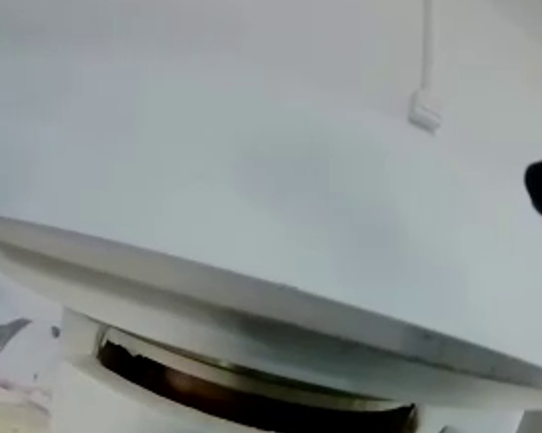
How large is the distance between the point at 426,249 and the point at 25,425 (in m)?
0.967

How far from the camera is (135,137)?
2.351 feet

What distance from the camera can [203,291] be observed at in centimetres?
6.1

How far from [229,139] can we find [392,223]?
0.443 metres

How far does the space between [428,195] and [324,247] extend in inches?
12.99

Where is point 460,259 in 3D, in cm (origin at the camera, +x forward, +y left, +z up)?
(77.0, -51.5, -9.1)

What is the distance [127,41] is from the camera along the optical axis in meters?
0.781

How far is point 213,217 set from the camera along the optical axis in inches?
27.35

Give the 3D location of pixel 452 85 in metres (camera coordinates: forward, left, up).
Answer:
(0.901, -0.552, 0.427)

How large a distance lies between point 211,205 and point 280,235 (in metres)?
0.171

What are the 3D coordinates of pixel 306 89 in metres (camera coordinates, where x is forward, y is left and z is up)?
(0.808, -0.093, 0.331)

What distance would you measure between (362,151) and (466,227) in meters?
0.355

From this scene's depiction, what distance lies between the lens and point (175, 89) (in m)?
0.760

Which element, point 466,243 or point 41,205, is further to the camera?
point 466,243

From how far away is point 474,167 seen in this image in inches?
33.23

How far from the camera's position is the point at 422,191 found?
0.792 metres

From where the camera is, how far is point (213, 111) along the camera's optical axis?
75.8 cm

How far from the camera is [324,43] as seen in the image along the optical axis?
85.5cm

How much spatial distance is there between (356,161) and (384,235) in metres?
0.195

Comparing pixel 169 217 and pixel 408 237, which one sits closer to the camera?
pixel 169 217

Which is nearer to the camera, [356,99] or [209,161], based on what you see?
[209,161]
